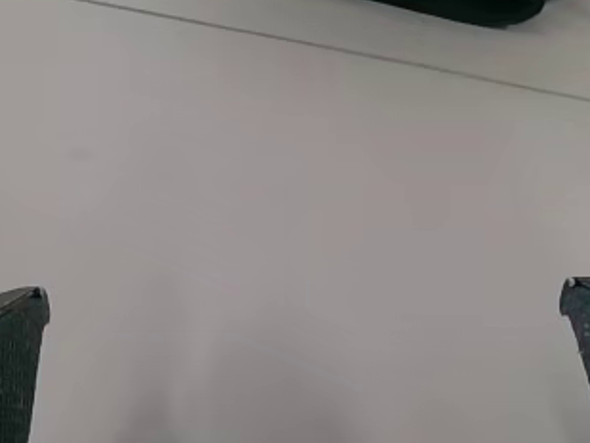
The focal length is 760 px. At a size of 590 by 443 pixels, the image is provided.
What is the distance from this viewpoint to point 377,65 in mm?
258

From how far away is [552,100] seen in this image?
26.3 cm

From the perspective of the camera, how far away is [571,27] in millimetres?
314

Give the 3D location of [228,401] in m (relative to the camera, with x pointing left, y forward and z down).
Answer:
(0.012, 0.134, 0.033)

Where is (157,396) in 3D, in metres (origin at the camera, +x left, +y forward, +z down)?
(0.025, 0.131, 0.031)

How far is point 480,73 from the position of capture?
26.8cm

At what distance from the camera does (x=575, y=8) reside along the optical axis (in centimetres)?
33.0

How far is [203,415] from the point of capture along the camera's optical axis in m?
0.131

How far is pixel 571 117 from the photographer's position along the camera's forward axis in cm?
25.5

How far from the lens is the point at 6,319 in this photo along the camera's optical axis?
0.275 ft

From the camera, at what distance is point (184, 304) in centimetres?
14.8
